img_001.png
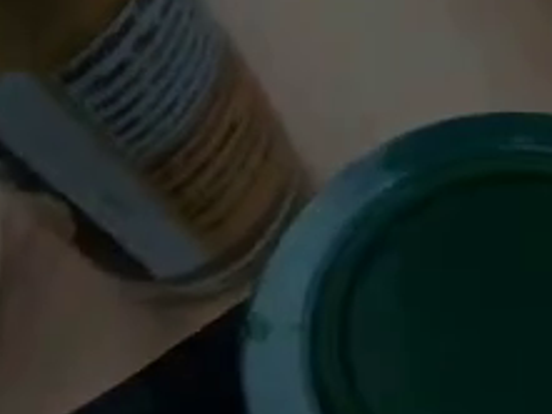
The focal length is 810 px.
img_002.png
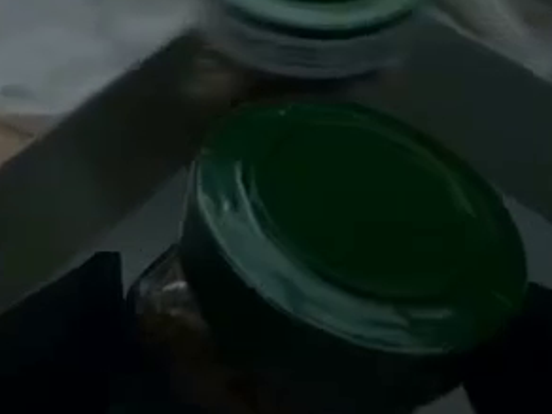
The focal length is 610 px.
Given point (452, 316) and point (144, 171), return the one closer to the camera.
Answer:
Point (452, 316) is closest.
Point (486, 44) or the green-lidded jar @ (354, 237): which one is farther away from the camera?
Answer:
Point (486, 44) is further away.
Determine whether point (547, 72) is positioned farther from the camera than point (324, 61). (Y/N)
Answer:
Y
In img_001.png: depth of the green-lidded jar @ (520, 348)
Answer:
0.069 m, roughly.
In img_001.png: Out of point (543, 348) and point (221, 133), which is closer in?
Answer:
The nearer one is point (543, 348).
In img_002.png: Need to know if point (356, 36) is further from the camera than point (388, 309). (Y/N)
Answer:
Y
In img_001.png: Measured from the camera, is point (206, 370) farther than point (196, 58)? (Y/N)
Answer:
N
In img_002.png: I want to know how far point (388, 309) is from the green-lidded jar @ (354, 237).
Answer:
Best guess: 0.010 m.
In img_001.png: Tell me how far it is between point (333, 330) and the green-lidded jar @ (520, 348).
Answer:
approx 0.017 m
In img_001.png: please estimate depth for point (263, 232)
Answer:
Roughly 0.205 m from the viewpoint.
